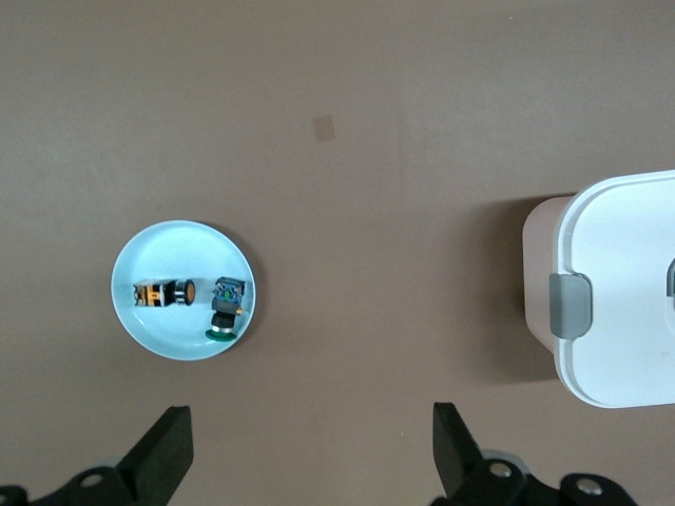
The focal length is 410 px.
### How much does the wrist need to advance for the fingertips to be even with the light blue plate seen at 172,250? Report lengths in meters.
0.373 meters.

### The light blue plate seen at 172,250, left or right of the fingertips, and how much? Report lengths in meters.
0.210 meters left.

### In the camera on the hand, the light blue plate seen at 172,250 is how much up or down from the gripper center line? Report lengths in meters.
0.039 meters up.

